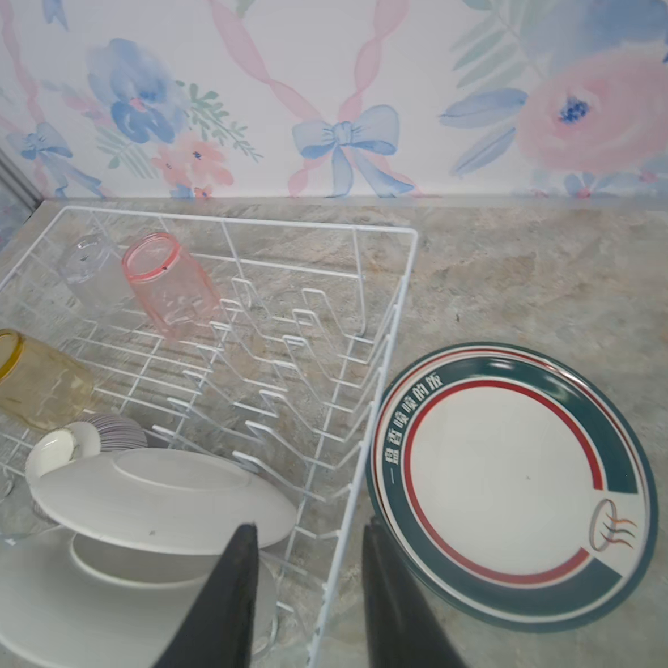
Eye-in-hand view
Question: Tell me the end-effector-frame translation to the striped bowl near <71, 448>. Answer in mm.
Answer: left: 205, down: 149, forward: 194

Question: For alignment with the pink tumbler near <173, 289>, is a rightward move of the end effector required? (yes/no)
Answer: No.

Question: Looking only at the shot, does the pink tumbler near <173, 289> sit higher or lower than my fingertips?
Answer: Higher.

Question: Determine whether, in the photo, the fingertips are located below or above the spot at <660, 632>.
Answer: Above.

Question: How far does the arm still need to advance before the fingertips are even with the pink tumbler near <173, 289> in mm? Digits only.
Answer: 311

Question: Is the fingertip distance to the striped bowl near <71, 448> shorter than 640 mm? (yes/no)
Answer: Yes.

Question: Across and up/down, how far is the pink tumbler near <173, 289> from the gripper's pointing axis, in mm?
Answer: left: 138, down: 57

